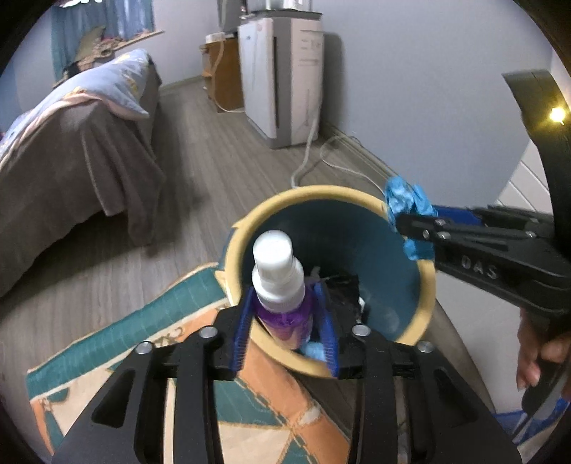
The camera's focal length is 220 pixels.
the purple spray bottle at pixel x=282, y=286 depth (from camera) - 3.7 inches
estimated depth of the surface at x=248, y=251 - 10.7 inches
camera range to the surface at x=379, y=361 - 2.3 inches
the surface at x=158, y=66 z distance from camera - 69.2 inches
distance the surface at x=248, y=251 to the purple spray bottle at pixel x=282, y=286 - 7.2 inches
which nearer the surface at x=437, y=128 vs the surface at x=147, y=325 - the surface at x=147, y=325
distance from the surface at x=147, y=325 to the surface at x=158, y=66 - 119.4 inches
